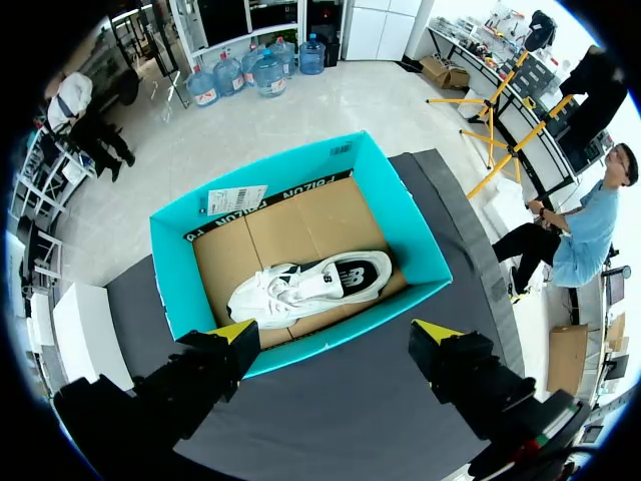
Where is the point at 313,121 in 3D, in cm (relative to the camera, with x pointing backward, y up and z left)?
(-147.8, 100.5, 17.4)

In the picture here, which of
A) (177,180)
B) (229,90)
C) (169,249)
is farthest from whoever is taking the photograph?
(229,90)

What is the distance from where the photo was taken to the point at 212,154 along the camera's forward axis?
1.329 m

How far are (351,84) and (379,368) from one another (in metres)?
2.296

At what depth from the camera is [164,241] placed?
27.6 centimetres

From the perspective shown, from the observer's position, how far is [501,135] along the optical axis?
5.886 ft

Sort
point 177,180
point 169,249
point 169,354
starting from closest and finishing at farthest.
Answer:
point 169,249, point 169,354, point 177,180

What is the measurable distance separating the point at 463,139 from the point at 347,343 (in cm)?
214.6

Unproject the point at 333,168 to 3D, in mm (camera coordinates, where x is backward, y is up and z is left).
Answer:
(-396, 153, 5)

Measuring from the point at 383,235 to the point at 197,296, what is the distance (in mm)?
391

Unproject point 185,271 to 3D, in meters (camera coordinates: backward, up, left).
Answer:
(-0.321, -0.046, 0.281)

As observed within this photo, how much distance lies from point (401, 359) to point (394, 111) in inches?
77.35

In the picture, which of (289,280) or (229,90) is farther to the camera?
(229,90)

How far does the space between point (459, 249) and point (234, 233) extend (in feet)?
1.692

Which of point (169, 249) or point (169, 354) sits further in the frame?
point (169, 354)

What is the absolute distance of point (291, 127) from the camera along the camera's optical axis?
4.739ft

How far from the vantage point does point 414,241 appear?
32.9 cm

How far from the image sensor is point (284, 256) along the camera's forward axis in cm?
40.7

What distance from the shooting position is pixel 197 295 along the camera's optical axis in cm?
33.2

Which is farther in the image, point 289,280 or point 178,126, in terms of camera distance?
point 178,126

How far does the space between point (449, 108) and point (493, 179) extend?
3.197 feet

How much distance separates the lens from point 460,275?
0.434 metres

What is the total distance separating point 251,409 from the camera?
319 millimetres
